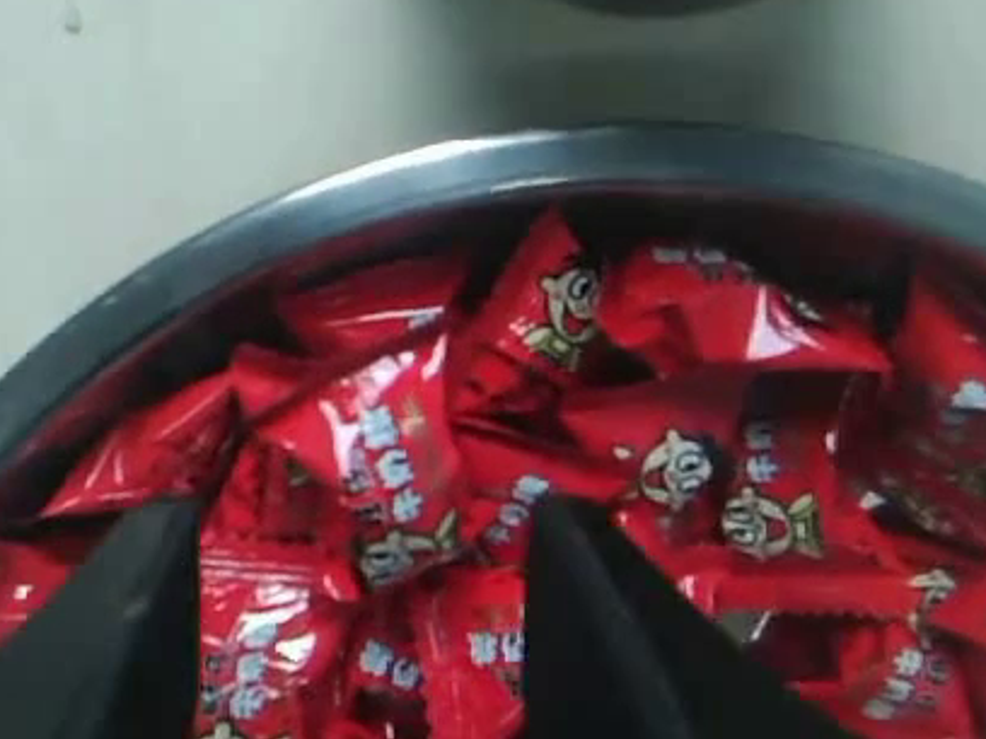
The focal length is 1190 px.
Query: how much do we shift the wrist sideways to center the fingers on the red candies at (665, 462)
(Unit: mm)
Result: right 42mm
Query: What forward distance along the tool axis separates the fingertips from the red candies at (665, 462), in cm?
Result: 4.5cm
